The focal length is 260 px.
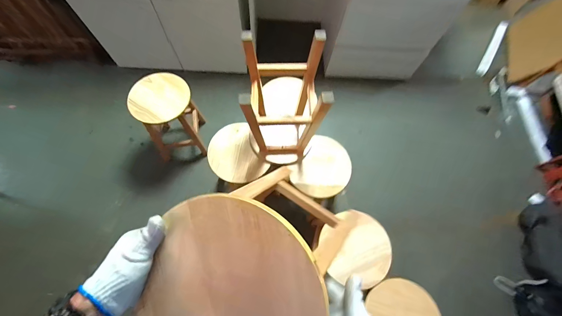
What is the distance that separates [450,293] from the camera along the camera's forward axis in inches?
56.70

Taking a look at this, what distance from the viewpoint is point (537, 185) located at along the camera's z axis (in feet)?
5.149

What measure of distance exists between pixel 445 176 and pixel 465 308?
726mm

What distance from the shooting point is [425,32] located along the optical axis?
1.675m

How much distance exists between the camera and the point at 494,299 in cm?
136.0

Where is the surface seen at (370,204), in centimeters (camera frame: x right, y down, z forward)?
(61.9, 31.9, 176.2)

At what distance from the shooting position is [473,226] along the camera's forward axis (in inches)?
57.45

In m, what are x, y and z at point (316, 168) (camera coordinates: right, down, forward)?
(0.153, 0.046, 1.113)

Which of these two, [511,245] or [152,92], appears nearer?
[152,92]

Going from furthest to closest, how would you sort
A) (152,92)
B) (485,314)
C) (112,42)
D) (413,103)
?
(413,103)
(112,42)
(485,314)
(152,92)

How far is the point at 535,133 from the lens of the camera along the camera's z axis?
1.790 meters

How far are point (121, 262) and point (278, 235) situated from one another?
217mm

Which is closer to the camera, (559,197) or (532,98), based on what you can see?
(559,197)

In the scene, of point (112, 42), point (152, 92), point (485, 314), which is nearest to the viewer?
point (152, 92)

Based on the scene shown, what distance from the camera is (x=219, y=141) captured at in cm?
109.2

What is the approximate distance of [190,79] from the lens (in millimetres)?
1845

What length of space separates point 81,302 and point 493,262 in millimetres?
1815

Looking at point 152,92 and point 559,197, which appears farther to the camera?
point 559,197

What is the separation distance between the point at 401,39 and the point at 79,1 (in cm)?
189.4

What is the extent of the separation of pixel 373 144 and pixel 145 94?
1406 millimetres

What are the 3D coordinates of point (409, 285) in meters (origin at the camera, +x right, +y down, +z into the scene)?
(0.464, 0.462, 0.924)

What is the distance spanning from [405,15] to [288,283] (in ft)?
6.312

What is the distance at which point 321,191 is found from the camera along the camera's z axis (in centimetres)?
105.3
